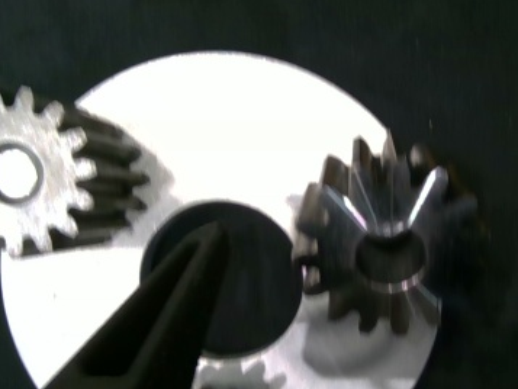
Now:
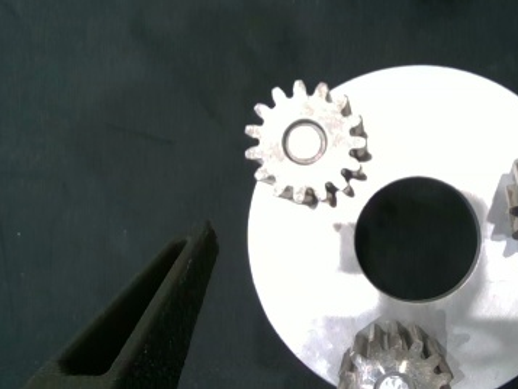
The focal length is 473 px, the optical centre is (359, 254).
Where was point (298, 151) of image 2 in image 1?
[7, 186]
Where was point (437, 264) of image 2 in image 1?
[256, 307]
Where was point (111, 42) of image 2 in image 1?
out of view
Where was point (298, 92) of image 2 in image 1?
out of view
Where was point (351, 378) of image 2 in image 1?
out of view
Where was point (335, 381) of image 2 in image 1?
out of view
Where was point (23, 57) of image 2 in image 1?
out of view
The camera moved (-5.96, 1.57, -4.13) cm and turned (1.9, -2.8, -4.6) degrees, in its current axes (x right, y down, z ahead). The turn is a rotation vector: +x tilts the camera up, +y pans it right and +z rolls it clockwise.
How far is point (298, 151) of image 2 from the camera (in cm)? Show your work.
Same point in image 1: (7, 186)
Lens distortion: too large to triangulate
Depth by eye ≈ 16.3 cm
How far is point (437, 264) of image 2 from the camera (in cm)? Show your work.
Same point in image 1: (256, 307)
Lens distortion: small
Corrected for the turn = (256, 307) rotated by (-1.9, 2.8, 4.6) degrees = (275, 315)
Shift in x = 275 - 437 = -162 px
Pixels from centre = 275 - 359 = -84 px
Depth = (focal length × move right - pixels from centre × move ahead) / shift = (473 × (-5.96) - (-84) × (-4.13)) / (-162) = (-2819.08 - 346.92) / (-162) = -3166 / (-162) = 19.5 cm
